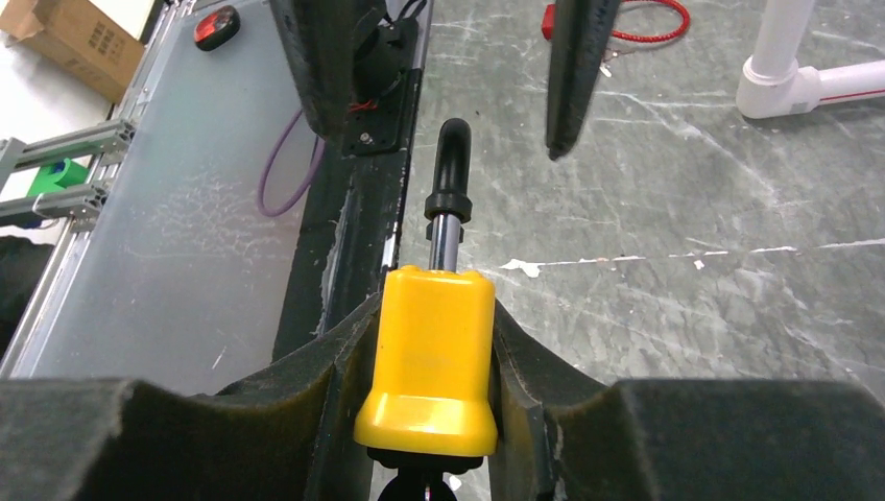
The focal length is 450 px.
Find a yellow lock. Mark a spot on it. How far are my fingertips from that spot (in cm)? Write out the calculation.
Where the fingertips would meet: pixel (433, 305), depth ~ 14.9 cm
Yellow lock: pixel (425, 412), depth ~ 8.3 cm
Ahead = object depth - fingertip depth = 8.3 - 14.9 = -6.6 cm
Right of the fingertips ~ 0.1 cm
Down from the fingertips ~ 1.2 cm
Straight-line distance = sqrt(ahead**2 + right**2 + down**2) = sqrt((-6.6)**2 + 0.1**2 + 1.2**2) = 6.7 cm
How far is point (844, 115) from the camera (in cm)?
34.1
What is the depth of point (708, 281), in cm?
33.0
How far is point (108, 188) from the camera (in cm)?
68.5
